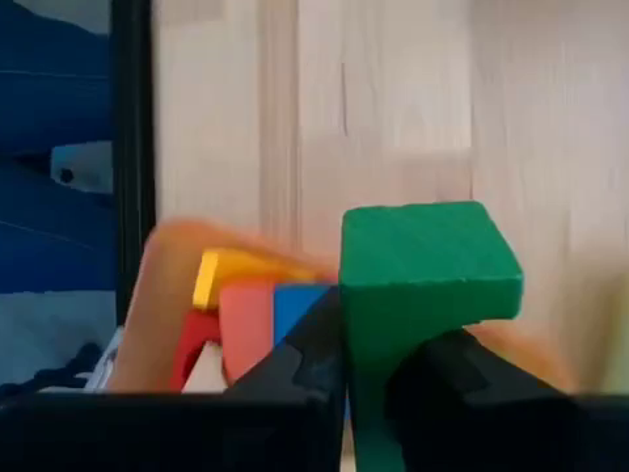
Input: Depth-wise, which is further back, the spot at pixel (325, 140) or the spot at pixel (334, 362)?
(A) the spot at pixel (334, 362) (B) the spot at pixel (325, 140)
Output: B
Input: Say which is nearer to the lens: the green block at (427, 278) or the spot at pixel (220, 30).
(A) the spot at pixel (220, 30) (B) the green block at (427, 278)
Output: B
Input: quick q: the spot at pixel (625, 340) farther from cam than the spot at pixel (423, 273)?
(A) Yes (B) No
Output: A
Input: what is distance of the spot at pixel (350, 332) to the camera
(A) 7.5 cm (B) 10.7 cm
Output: A
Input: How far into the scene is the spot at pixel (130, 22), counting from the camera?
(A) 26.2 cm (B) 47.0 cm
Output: A
